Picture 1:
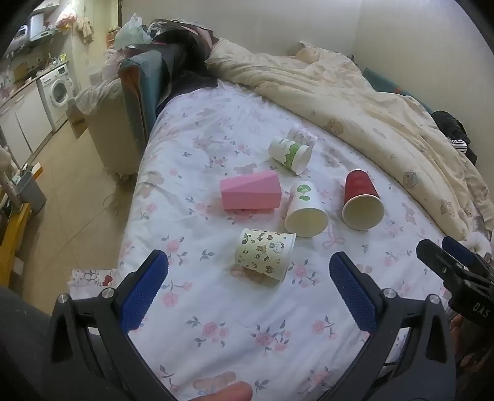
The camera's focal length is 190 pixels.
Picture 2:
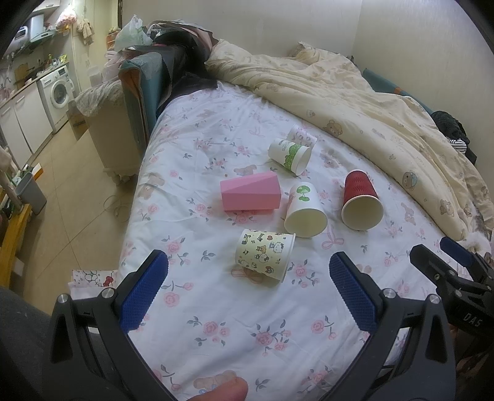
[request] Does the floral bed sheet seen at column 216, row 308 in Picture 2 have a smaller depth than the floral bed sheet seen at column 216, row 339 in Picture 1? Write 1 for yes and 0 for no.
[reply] 0
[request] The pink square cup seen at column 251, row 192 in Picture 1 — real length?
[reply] 9.5 centimetres
